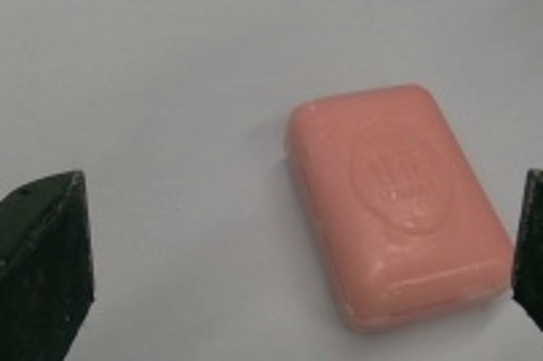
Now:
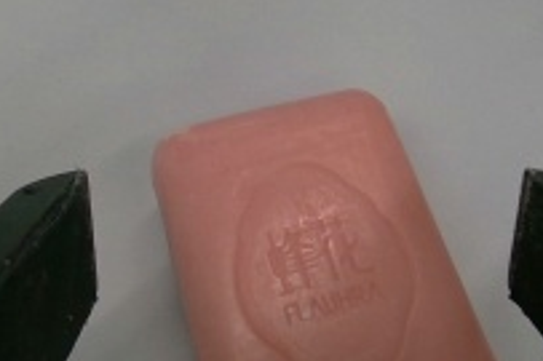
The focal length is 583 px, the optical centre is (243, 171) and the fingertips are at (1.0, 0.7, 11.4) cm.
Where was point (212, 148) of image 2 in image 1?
[330, 111]
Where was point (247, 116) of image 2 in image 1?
[349, 96]
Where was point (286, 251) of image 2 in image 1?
[381, 165]
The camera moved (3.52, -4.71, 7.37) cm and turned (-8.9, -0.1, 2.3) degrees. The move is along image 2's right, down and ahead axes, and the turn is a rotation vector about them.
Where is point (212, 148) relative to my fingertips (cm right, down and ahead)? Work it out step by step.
In image 1: (330, 111)
Lens distortion: small
Corrected for the turn = (330, 111) rotated by (8.9, 0.1, -2.3) degrees = (329, 14)
Shift in y = 14 - 148 = -134 px
Pixels from centre = 14 - 171 = -157 px
Depth = (focal length * move down - pixels from centre * move ahead) / shift = (583 * (-4.71) - (-157) * 7.37) / (-134) = (-2745.93 - (-1157.09)) / (-134) = -1588.84 / (-134) = 11.9 cm
Right of the camera = (x - centre x) * depth / focal length = (212 - 243) * 11.9 / 583 = -0.6 cm
Down from the camera = (y - centre y) * depth / focal length = (148 - 171) * 11.9 / 583 = -0.5 cm
Offset = (right, down, depth) - fingertips = (-0.6, -0.5, 11.9) - (1.0, 0.7, 11.4) = (-1.6, -1.2, 0.5) cm
Between the fingers? maybe
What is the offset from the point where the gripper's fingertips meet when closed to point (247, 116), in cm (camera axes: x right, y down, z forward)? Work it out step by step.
In image 1: (349, 96)
Lens distortion: small
Corrected for the turn = (349, 96) rotated by (8.9, 0.1, -2.3) degrees = (349, -3)
Shift in y = -3 - 116 = -119 px
Pixels from centre = -3 - 171 = -174 px
Depth = (focal length * move down - pixels from centre * move ahead) / shift = (583 * (-4.71) - (-174) * 7.37) / (-119) = (-2745.93 - (-1282.38)) / (-119) = -1463.55 / (-119) = 12.3 cm
Right of the camera = (x - centre x) * depth / focal length = (247 - 243) * 12.3 / 583 = 0.1 cm
Down from the camera = (y - centre y) * depth / focal length = (116 - 171) * 12.3 / 583 = -1.2 cm
Offset = (right, down, depth) - fingertips = (0.1, -1.2, 12.3) - (1.0, 0.7, 11.4) = (-0.9, -1.9, 0.9) cm
Between the fingers? no
